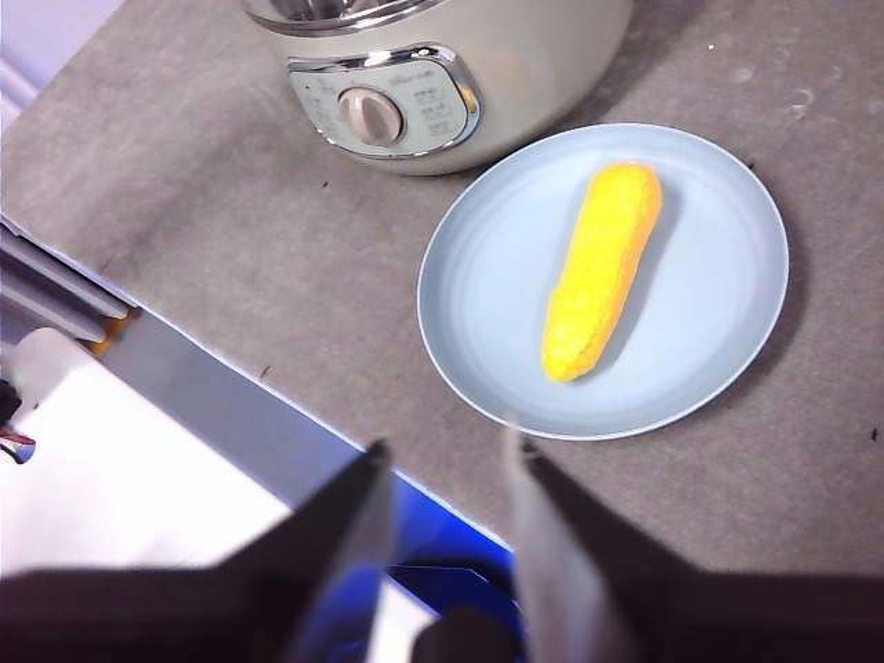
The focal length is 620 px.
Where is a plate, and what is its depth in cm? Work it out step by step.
Position in the image: (707, 293)
Edges: (419, 281), (786, 281)
Size in the image = 786 − 419 = 367 px
Physical size ≈ 19.6 cm
Depth = focal length × physical size ÷ size in the image = 620 × 19.6 ÷ 367 = 33.1 cm
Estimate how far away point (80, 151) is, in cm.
63.0
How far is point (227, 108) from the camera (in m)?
0.575
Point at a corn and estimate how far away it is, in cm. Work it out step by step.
Position in the image: (625, 196)
Edges: (558, 379), (636, 164)
Size in the image = √((636 − 558)² + (379 − 164)²) = 229 px
Physical size ≈ 12.7 cm
Depth = focal length × physical size ÷ size in the image = 620 × 12.7 ÷ 229 = 34.4 cm
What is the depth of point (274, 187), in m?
0.502
